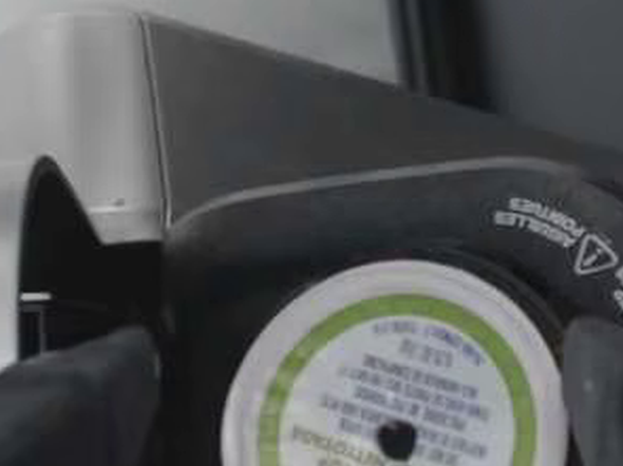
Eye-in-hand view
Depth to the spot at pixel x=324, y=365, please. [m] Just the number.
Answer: 0.189
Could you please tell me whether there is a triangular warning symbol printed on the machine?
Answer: Yes, there is.
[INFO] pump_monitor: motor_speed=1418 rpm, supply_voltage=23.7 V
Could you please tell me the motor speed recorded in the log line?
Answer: 1418 rpm
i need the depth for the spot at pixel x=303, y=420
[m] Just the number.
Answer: 0.189
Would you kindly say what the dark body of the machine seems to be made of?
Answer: It seems to be made of plastic.
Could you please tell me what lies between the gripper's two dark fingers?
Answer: A round pod with a printed lid lies between the fingers.
